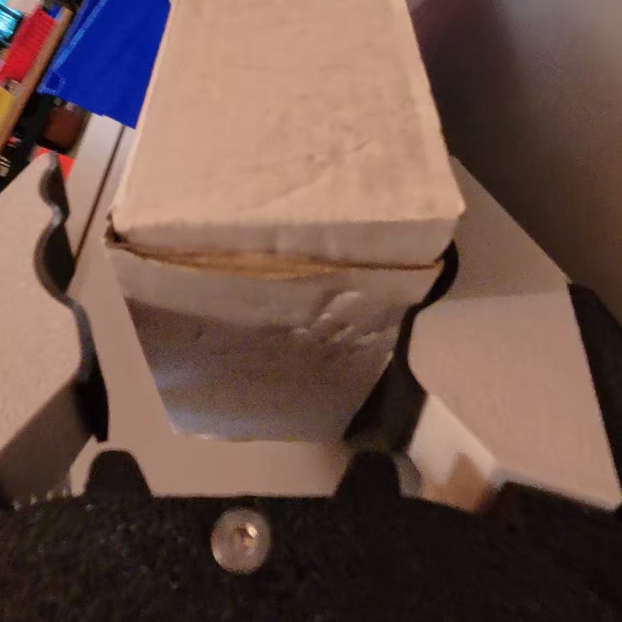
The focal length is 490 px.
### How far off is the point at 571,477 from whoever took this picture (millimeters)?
70 millimeters

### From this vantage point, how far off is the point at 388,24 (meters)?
0.091 meters

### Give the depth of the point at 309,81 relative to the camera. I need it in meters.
0.083 meters

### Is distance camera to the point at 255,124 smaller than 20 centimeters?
yep

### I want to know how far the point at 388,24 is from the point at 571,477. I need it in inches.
3.1 inches

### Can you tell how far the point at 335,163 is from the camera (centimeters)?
7.4 centimeters

